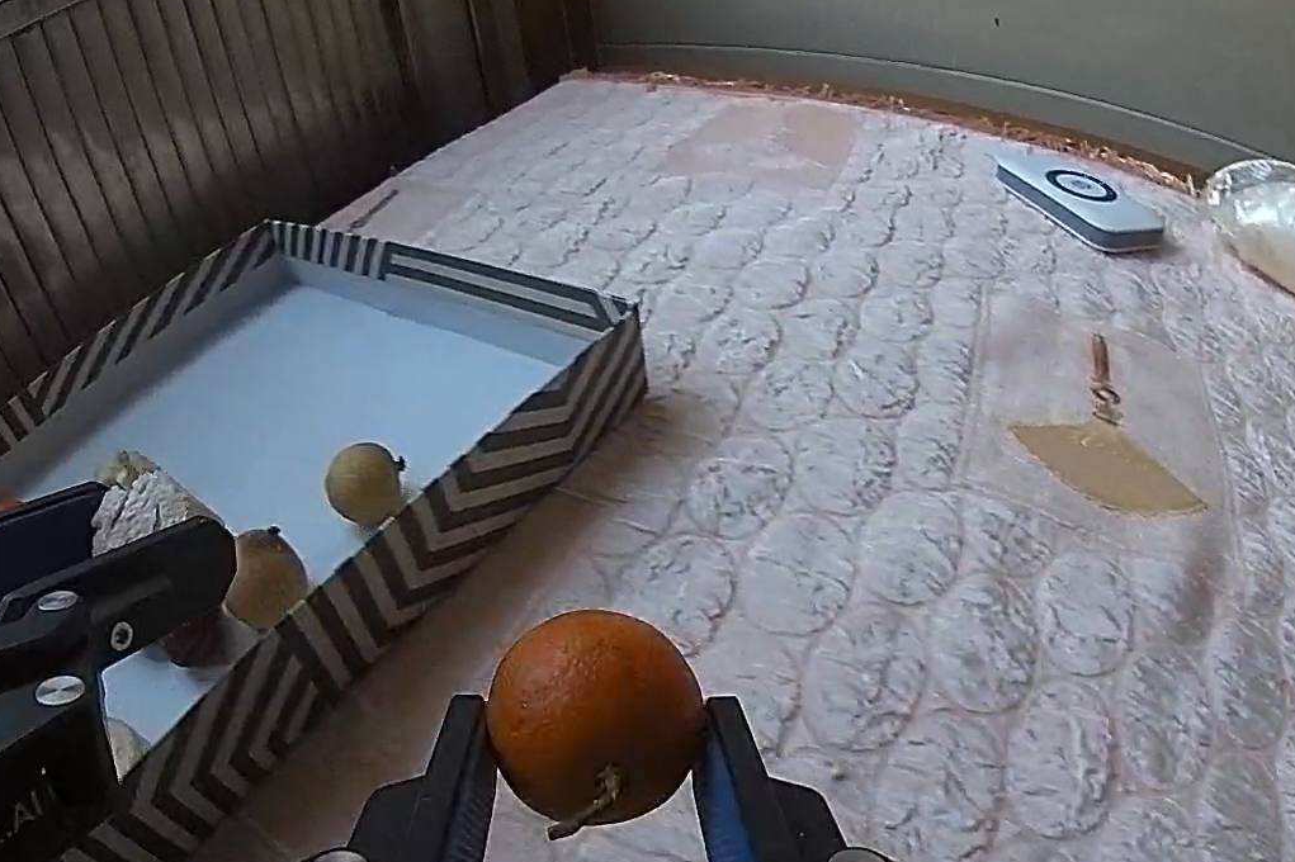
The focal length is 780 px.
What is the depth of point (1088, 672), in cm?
17.0
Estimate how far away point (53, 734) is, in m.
0.074
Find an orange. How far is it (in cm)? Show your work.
Position in the image: (590, 696)
Edges: (561, 614), (629, 818)
Apparent size = √((629 - 561)² + (818 - 614)²) = 215 px
Real size ≈ 3.1 cm
Distance = focal length · real size / apparent size = 780 · 3.1 / 215 = 11.2 cm
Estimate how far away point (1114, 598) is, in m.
0.183
